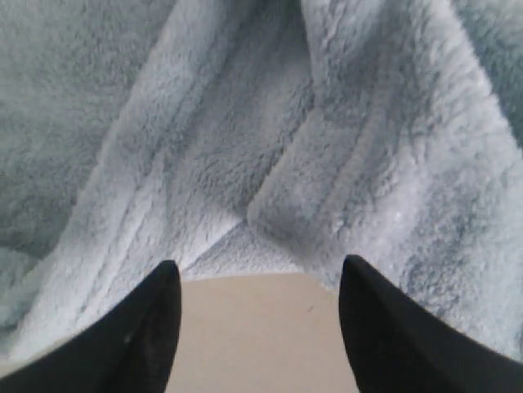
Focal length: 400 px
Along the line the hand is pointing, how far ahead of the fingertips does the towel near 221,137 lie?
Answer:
0.062 meters
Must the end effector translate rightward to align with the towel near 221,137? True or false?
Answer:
False
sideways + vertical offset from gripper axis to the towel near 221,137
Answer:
Left: 0.015 meters / up: 0.030 meters
